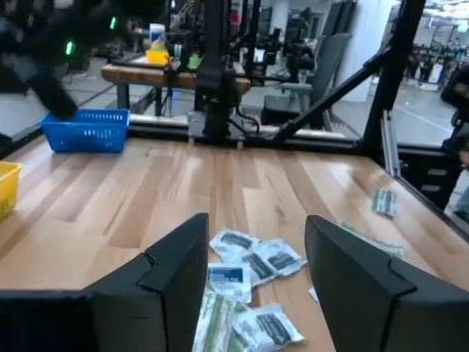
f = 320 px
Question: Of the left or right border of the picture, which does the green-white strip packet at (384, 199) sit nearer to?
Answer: right

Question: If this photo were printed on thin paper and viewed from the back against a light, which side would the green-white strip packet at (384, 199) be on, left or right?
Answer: left

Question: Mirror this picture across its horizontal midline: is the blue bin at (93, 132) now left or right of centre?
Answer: left

